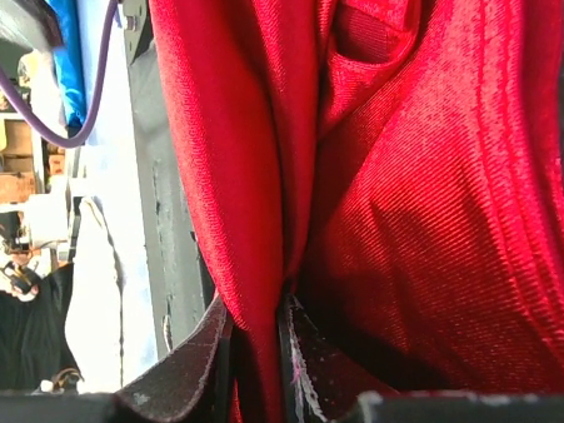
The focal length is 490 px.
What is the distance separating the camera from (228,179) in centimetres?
10.8

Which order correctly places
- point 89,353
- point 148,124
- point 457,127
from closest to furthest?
point 457,127 < point 148,124 < point 89,353

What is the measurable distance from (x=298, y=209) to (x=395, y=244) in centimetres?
2.9

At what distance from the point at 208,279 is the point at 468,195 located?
17.8 centimetres

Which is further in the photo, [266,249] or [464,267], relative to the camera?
[266,249]

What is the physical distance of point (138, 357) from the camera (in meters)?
0.42

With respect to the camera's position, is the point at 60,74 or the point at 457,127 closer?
the point at 457,127

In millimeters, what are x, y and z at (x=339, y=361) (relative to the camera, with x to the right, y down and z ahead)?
(11, 29, 92)

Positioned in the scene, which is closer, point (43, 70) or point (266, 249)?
point (266, 249)

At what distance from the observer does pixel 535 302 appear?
0.07 meters

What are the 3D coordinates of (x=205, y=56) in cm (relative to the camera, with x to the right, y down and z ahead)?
(-1.7, -3.3, 10.7)

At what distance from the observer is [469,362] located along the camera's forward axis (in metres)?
0.09

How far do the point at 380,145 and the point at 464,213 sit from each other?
0.03 metres

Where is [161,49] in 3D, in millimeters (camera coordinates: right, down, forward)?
(-27, -36, 111)

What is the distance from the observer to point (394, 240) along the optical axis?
101mm

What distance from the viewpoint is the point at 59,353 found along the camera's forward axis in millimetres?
956

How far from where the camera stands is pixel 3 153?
3.16 meters

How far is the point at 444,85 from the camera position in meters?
0.08

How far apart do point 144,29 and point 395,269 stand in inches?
9.87

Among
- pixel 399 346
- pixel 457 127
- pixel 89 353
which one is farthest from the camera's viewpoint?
pixel 89 353

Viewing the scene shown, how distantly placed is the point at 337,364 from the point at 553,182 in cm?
4.7

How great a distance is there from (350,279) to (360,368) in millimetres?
32

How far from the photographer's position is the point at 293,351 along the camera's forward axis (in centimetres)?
9.8
